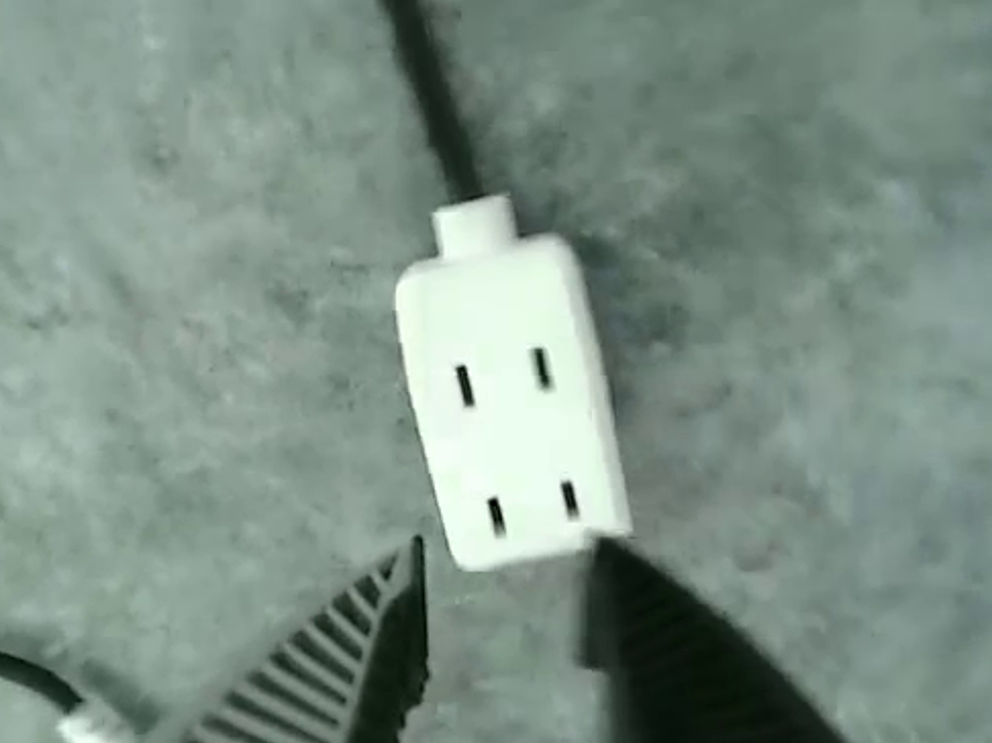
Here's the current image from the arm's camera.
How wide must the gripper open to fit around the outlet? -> 2.9cm
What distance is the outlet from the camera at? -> 13.7cm
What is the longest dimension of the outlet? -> 5.4cm
